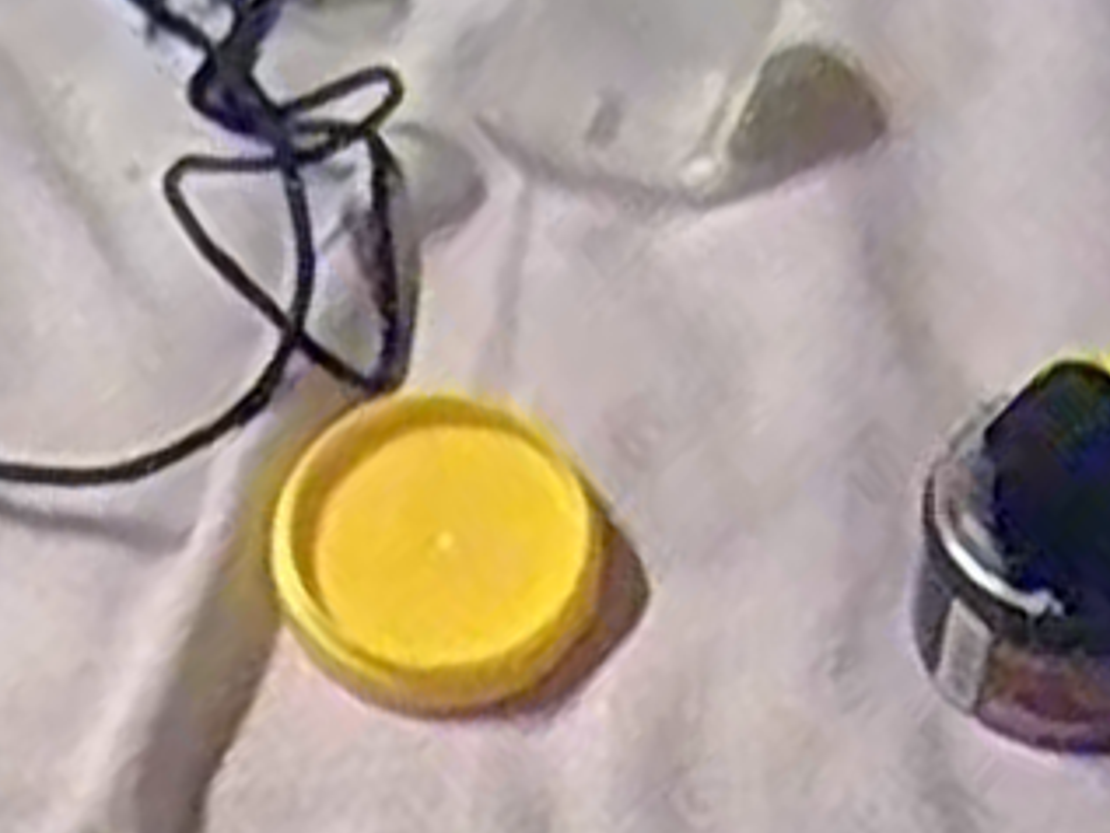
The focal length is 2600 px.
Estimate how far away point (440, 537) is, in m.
0.45
